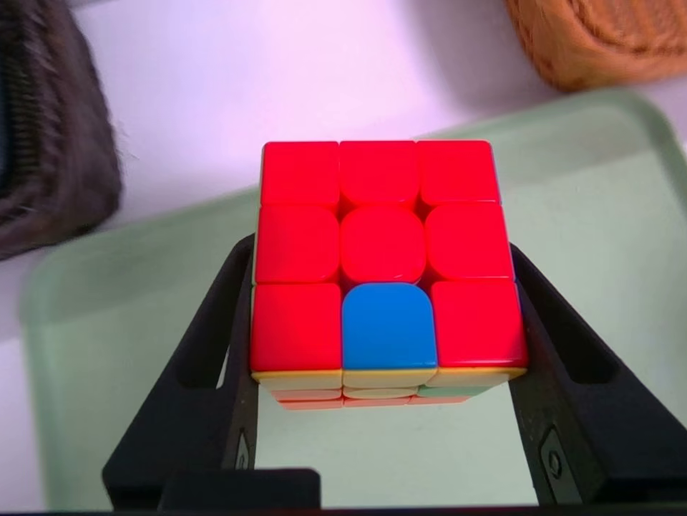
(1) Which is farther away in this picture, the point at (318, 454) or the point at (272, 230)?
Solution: the point at (318, 454)
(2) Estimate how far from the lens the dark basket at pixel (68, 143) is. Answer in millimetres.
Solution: about 182 millimeters
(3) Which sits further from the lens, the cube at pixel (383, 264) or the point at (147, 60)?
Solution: the point at (147, 60)
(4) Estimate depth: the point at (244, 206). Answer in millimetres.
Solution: about 272 millimeters
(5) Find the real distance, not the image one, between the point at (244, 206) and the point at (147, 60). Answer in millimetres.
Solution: about 129 millimeters
